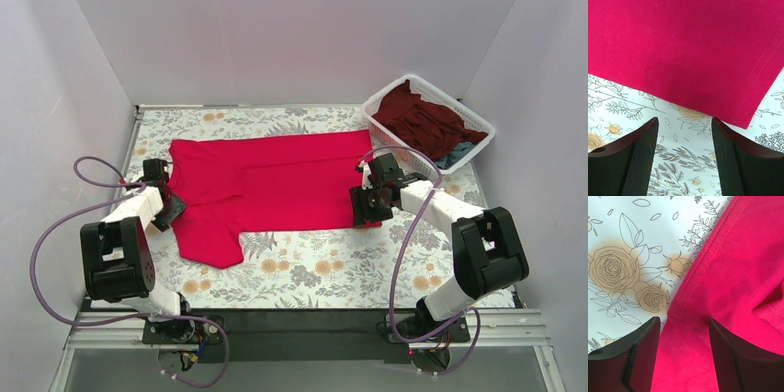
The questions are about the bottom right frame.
- How far is it from the fingertips to the red cloth at x=757, y=261?
- 82 millimeters
